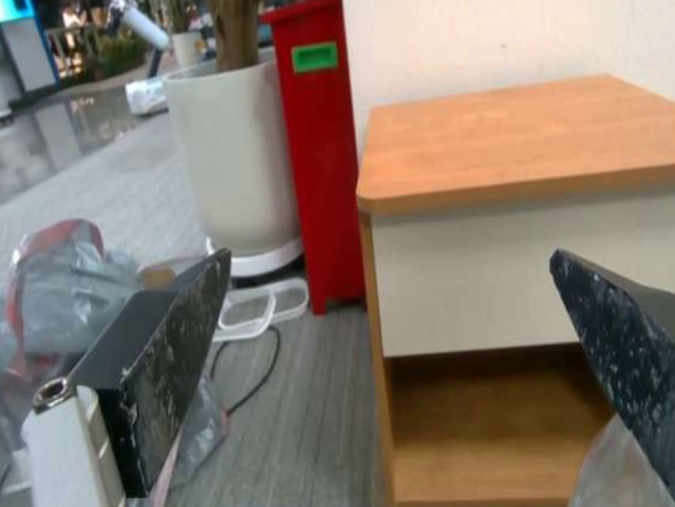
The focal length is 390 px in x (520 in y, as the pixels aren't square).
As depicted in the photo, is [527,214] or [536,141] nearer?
[527,214]

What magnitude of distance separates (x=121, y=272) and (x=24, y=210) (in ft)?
6.562

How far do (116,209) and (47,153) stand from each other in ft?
5.976

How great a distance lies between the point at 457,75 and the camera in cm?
67.0

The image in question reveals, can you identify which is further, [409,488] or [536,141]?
[409,488]

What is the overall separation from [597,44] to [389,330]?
53.1 cm

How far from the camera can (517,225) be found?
1.276 ft

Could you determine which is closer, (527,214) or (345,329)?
(527,214)

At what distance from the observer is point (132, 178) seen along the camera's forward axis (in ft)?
7.711

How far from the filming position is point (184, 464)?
0.736m

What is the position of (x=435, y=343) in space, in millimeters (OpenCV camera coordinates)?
(118, 80, 457)

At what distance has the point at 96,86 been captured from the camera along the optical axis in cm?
611.8

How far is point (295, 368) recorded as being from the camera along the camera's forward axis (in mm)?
917

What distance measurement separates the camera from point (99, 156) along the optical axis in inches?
114.11

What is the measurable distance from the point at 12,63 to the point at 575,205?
642.0 centimetres

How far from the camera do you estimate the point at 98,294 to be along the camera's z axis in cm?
68.6

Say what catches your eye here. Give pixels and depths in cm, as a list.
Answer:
- table (545, 141): 43.0 cm

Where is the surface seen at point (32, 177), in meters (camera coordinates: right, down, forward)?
(-2.109, -0.397, 2.754)
